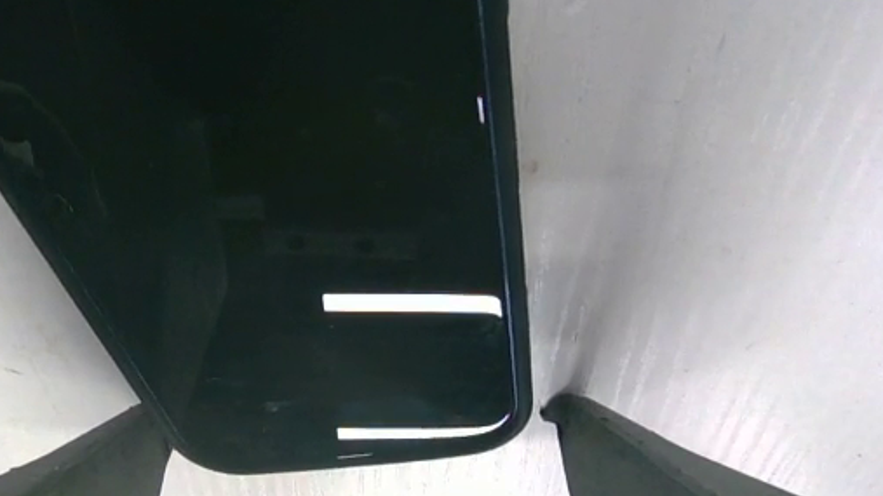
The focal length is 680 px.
For the next grasp on the phone at (260, 166), shift left or shift right?
For the phone at (260, 166), it's left.
